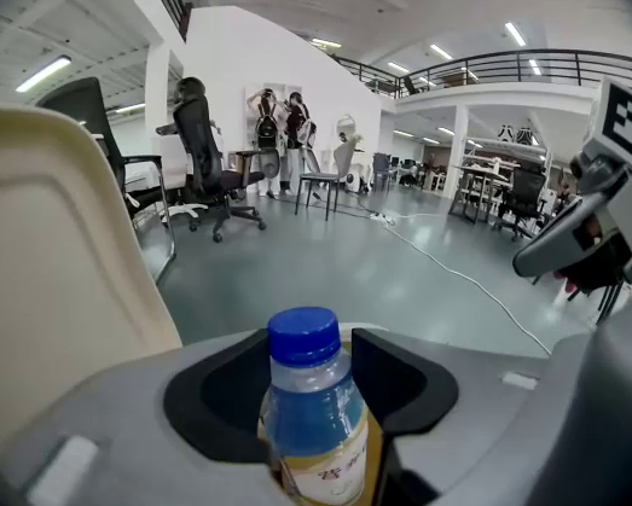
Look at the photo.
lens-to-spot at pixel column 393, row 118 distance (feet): 18.1
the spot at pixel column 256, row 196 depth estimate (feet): 8.7
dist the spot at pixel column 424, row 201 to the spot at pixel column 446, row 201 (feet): 3.3
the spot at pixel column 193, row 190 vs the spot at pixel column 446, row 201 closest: spot at pixel column 193, row 190
